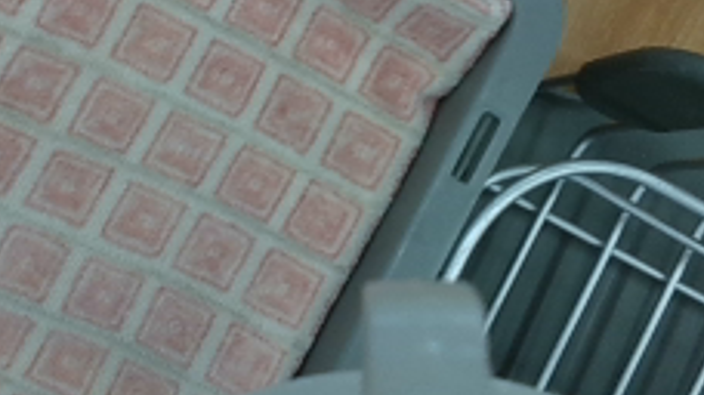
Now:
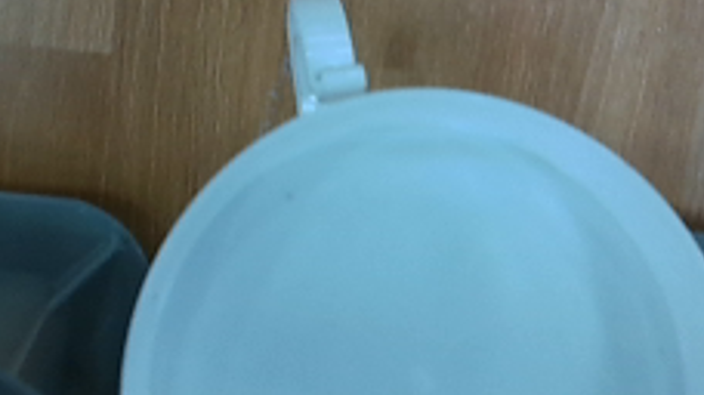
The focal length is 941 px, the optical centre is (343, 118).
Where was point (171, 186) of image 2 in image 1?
hidden
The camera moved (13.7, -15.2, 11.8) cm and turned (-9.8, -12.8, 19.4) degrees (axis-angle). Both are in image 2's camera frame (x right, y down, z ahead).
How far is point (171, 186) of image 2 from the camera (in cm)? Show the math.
Match in image 1: hidden, so can't triangulate
Estimated depth ≈ 23.3 cm
